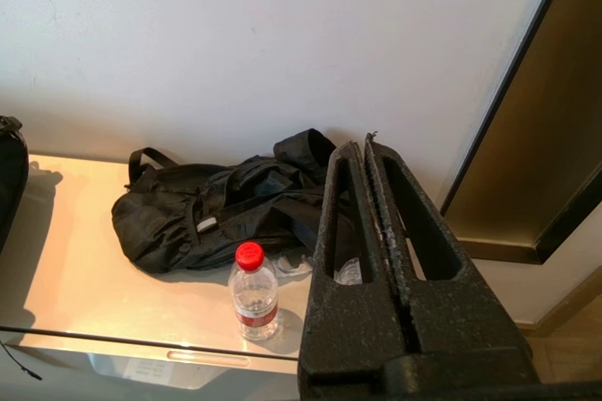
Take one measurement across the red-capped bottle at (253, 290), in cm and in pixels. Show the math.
Real span ≈ 5.7 cm
Edges: (232, 295), (278, 286)
Apparent span = √((278 - 232)² + (295 - 286)²) = 47 px
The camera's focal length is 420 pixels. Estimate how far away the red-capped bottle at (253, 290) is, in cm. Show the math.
Distance from the camera = focal length × real span / apparent span = 420 × 5.7 / 47 = 50.9 cm
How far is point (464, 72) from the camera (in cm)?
61.2
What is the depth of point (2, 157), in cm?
64.7
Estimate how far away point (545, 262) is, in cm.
101.6
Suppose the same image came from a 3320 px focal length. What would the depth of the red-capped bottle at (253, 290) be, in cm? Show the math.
Distance from the camera = focal length × real span / apparent span = 3320 × 5.7 / 47 = 402.6 cm
